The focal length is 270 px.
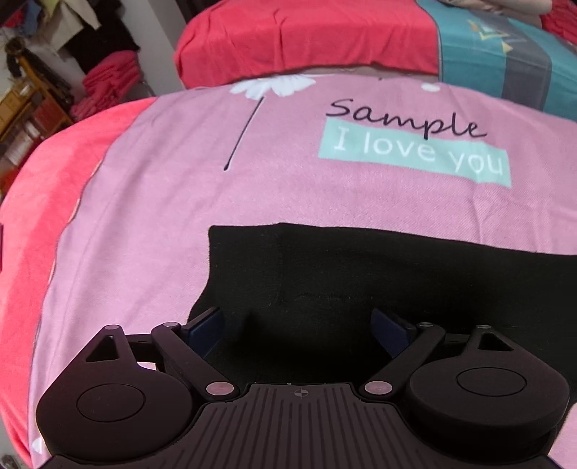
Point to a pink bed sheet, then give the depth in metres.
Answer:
(151,223), 0.238 metres

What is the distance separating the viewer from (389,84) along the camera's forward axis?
26.0 centimetres

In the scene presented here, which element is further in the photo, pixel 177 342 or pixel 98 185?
pixel 98 185

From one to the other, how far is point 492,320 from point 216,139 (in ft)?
0.995

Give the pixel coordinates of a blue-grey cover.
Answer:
(505, 65)

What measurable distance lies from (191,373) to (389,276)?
14.4 cm

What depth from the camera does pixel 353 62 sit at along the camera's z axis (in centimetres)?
56.6

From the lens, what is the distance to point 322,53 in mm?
564

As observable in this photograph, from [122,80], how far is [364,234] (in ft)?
5.724

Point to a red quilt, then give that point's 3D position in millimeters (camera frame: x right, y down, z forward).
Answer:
(306, 36), at (20, -513, 530)

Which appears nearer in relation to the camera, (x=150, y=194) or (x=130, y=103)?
(x=150, y=194)

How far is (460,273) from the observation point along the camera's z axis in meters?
0.164

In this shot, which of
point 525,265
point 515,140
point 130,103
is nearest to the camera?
point 525,265

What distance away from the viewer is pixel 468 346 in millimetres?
71

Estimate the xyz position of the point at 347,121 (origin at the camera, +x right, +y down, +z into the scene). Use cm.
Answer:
(4.8, -11.5, 24.0)

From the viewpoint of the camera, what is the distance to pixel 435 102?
237 millimetres

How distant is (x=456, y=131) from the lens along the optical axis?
218mm

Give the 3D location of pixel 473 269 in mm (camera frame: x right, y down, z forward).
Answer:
(127, 21, 163)

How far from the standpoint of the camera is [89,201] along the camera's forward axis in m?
0.251

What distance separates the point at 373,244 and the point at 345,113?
0.466 ft
